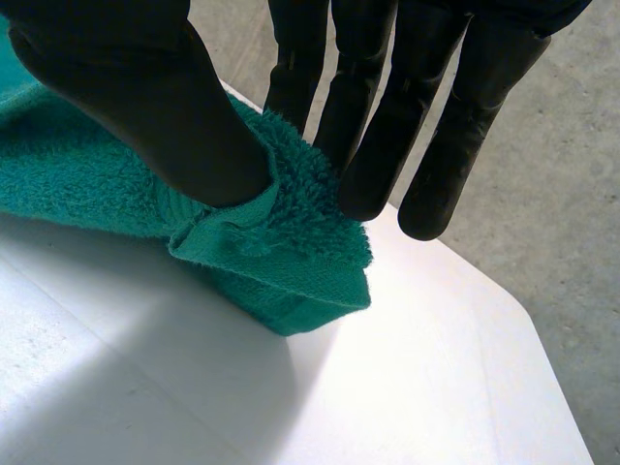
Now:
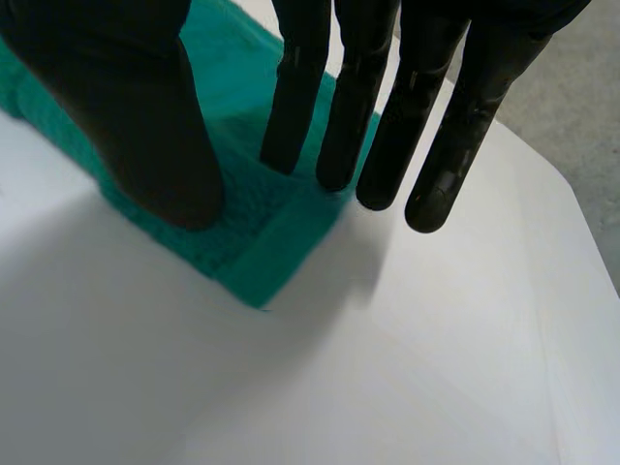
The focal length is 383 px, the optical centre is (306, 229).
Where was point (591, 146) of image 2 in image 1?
[541, 278]
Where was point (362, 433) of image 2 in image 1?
out of view
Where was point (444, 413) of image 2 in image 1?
out of view
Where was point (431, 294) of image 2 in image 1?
out of view
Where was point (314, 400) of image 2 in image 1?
out of view
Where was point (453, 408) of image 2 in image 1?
out of view
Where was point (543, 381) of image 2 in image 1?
out of view
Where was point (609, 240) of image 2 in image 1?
[573, 363]
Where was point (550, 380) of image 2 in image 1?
out of view
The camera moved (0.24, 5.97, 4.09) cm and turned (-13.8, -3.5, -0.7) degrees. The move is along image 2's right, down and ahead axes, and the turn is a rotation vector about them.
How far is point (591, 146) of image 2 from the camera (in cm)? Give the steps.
In image 1: (541, 278)
Lens distortion: small
Corrected for the turn = (541, 278) rotated by (13.8, 3.5, 0.7) degrees = (574, 189)
Parallax in y = 189 - 146 = 43 px
Pixels from centre = 189 - 229 = -40 px
Depth = (focal length * move down - pixels from centre * move ahead) / parallax = (383 * 5.97 - (-40) * 4.09) / 43 = (2286.51 - (-163.6)) / 43 = 2450.11 / 43 = 57.0 cm
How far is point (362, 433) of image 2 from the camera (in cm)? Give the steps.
In image 1: out of view, so can't triangulate
Depth ~ 12.2 cm
